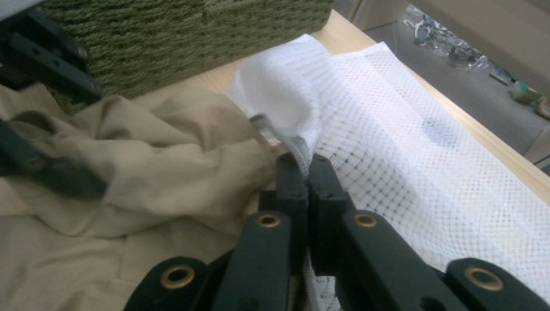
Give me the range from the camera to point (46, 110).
0.256 meters.
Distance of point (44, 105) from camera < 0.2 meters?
No
